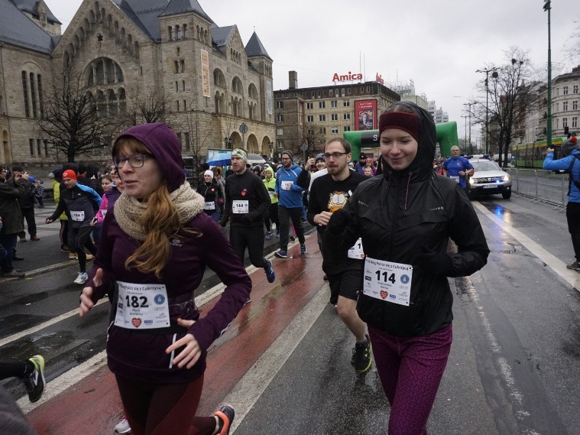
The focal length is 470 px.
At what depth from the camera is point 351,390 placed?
3669mm

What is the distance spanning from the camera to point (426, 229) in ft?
7.37

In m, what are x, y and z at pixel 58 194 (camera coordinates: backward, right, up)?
(-11.97, -5.89, 0.58)

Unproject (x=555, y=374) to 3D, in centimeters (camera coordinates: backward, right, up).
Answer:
(-381, 217, -128)

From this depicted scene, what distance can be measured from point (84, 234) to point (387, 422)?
5892 millimetres

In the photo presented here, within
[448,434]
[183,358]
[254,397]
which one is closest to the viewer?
[183,358]

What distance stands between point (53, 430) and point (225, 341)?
1.88m

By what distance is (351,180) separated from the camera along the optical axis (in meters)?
4.99

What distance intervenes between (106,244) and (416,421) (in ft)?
5.43

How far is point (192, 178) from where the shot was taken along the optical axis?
114ft

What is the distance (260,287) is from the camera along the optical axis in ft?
23.6

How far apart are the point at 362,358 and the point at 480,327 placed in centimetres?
169

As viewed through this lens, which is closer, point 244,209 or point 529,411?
point 529,411

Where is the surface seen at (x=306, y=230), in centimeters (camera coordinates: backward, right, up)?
(-1376, 47, -38)

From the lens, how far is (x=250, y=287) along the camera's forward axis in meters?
2.26

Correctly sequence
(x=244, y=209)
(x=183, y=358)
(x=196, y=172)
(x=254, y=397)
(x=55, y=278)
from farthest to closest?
(x=196, y=172)
(x=55, y=278)
(x=244, y=209)
(x=254, y=397)
(x=183, y=358)

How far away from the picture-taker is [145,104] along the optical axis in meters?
52.0

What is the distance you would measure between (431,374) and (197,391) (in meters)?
1.08

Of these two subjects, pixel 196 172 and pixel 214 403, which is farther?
pixel 196 172

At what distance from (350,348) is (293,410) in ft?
4.11

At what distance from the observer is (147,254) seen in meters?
1.99

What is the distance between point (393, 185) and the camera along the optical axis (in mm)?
2399
